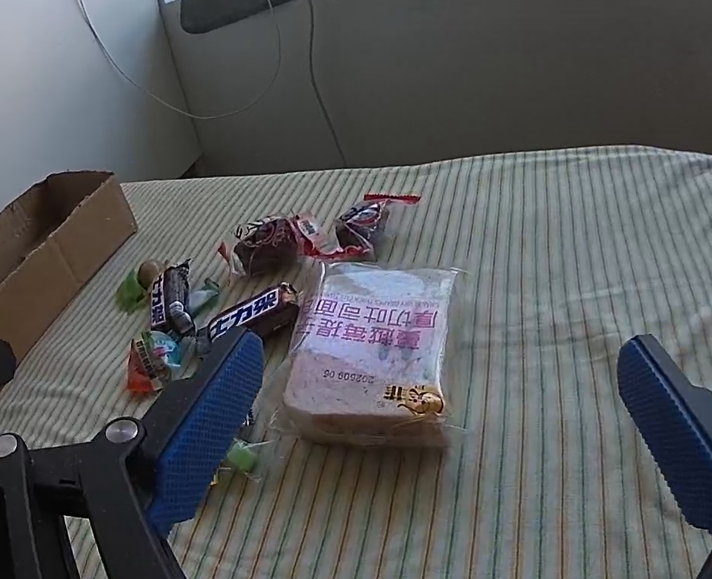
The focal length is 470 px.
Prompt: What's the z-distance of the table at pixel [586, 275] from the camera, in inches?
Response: 10.5 inches

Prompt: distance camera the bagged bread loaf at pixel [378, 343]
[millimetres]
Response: 223 millimetres

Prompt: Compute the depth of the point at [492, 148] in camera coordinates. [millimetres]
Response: 721 millimetres

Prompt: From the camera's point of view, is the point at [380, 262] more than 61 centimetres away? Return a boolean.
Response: false

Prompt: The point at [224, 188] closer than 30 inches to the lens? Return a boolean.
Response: true

